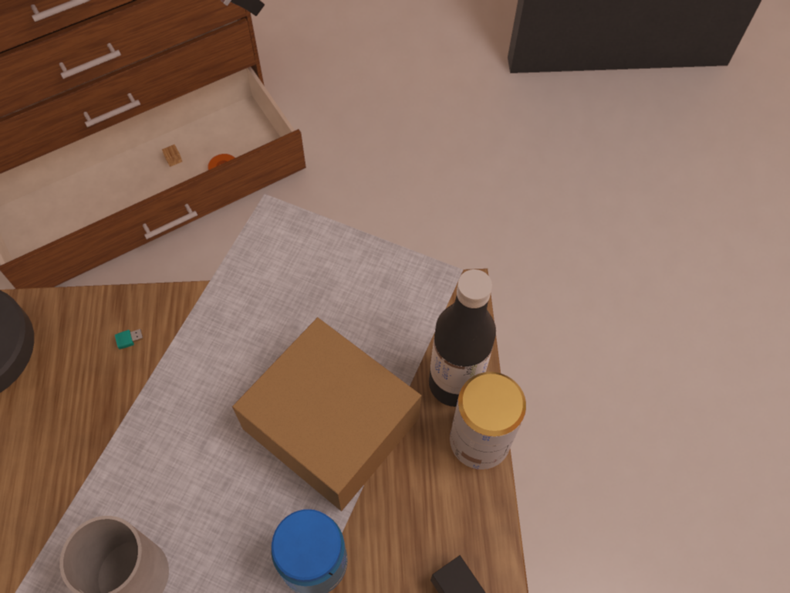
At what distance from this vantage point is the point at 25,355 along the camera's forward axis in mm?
915

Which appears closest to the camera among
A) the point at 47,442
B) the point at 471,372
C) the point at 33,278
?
the point at 471,372

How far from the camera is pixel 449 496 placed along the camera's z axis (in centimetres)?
86.2

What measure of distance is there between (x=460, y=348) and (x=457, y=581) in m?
0.23

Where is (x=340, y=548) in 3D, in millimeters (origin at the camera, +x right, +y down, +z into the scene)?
(-50, 232, 749)

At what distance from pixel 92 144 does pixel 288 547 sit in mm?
1418

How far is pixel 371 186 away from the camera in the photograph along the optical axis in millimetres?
1935

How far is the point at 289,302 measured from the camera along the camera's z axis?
0.97m

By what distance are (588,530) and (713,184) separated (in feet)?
2.97

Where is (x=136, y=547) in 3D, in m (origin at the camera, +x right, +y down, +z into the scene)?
(-0.264, 0.255, 0.829)

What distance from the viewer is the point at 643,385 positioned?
67.16 inches

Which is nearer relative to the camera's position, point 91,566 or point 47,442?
point 91,566

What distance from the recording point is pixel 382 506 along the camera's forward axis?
33.69 inches

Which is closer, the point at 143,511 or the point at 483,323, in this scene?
the point at 483,323

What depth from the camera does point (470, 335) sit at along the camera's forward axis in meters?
0.77

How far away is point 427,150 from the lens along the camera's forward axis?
1.99 meters

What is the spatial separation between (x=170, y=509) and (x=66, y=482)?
11.8 cm
